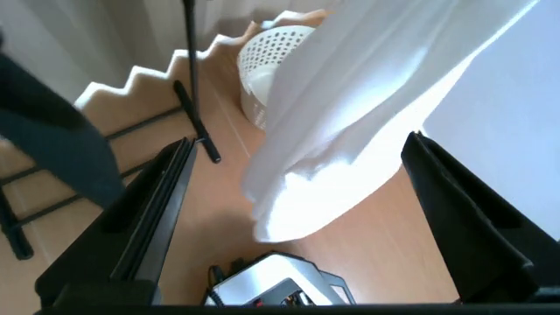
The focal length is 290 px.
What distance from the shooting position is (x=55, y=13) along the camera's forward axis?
0.745m

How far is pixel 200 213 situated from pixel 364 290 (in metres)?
0.803

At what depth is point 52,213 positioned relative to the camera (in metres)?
1.066

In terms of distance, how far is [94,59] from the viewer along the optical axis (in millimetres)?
963

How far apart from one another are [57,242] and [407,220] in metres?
1.518

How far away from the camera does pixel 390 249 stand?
4.483 feet

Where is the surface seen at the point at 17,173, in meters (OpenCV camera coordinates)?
(-0.984, 0.062, 1.067)

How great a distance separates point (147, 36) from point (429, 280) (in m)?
1.619

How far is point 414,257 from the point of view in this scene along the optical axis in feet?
4.549

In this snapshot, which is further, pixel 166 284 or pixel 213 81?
pixel 213 81

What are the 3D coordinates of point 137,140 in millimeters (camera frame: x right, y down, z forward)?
(-596, -72, 1205)

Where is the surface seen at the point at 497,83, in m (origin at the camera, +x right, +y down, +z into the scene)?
(0.835, -0.282, 1.084)

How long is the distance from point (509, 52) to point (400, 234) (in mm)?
877

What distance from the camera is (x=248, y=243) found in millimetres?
1208

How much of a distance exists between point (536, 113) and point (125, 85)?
160.0 centimetres

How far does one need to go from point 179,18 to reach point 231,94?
40.3 cm

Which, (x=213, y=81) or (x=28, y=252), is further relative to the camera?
(x=213, y=81)

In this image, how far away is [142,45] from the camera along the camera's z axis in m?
1.062

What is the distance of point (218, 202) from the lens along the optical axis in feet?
4.016

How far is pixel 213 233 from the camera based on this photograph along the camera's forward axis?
1.186 meters
